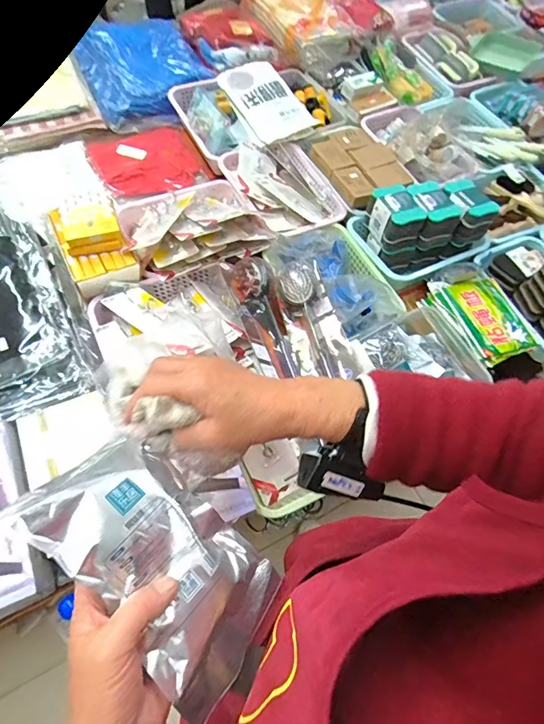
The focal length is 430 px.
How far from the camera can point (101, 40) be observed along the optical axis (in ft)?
4.20

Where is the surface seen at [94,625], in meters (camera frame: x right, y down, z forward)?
(-0.113, 0.168, 0.273)

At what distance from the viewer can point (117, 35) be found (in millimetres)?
1366

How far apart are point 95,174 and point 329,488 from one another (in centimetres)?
108.3

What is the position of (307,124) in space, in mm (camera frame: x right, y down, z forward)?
(102, -676, 1219)

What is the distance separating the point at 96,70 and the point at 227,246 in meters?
0.80

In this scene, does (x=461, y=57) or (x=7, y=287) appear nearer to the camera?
(x=7, y=287)

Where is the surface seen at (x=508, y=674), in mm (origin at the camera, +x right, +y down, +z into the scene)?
(91, 121, 165)

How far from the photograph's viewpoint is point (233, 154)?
110.4 cm

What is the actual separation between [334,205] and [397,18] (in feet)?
3.80

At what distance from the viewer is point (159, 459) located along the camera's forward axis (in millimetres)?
344

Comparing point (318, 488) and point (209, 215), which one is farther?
point (209, 215)

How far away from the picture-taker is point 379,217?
959mm

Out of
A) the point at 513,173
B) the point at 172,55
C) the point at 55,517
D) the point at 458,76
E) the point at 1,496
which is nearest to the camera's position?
the point at 55,517

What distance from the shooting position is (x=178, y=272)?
89.7cm

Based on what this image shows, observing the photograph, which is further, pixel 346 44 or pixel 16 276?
pixel 346 44

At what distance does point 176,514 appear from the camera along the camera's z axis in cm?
31.0

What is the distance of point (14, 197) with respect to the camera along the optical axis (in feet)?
3.57

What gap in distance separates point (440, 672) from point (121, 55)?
63.80 inches

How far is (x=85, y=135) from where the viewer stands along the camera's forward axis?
1.18 metres

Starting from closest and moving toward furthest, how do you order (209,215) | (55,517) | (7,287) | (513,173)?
(55,517)
(7,287)
(209,215)
(513,173)

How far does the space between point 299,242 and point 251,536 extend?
63.0 centimetres

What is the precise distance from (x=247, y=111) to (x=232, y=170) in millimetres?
210
